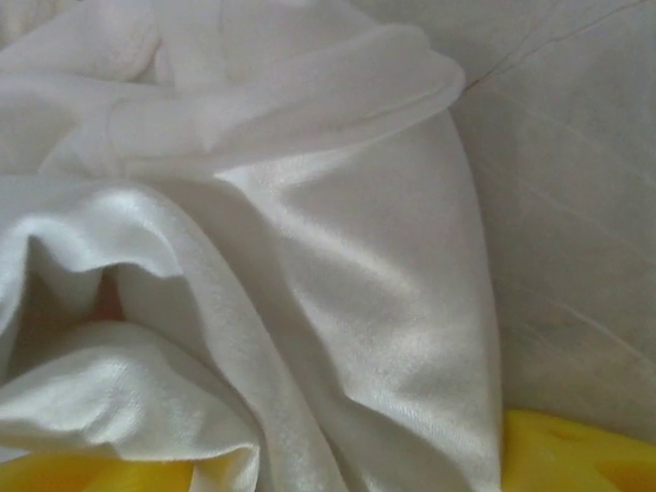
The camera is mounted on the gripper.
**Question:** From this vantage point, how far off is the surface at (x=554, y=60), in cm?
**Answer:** 7.1 centimeters.

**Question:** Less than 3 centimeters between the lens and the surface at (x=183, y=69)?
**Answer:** No.

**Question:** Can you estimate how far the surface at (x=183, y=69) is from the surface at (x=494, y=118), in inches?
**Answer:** 2.1 inches.

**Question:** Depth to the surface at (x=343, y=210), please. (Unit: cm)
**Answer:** 6.9 centimeters.

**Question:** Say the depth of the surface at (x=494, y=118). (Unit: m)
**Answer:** 0.078 meters.

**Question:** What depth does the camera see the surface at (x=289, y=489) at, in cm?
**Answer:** 6.9 centimeters.

